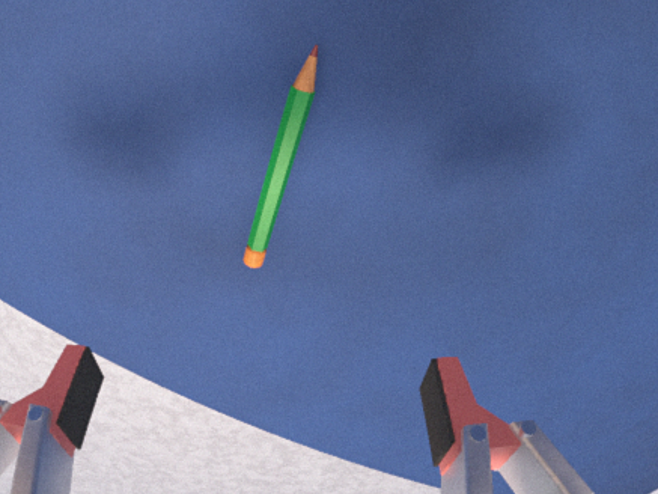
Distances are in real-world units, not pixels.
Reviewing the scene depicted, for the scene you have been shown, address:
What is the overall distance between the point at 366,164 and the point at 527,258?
106 millimetres

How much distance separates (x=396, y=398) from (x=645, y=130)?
8.98 inches

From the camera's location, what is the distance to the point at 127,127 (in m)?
0.151

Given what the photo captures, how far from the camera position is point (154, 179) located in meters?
0.167

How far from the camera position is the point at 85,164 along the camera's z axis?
0.519 ft

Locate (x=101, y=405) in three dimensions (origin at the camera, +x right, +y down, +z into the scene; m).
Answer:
(-0.991, 0.701, 1.619)

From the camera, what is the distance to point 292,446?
1913 millimetres

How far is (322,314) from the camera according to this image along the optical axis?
225mm

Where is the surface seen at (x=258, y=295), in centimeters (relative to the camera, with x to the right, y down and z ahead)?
(-3.5, 2.5, 21.3)

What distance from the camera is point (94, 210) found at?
172mm

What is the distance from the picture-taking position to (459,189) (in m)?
0.183

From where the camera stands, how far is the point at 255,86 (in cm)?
14.8
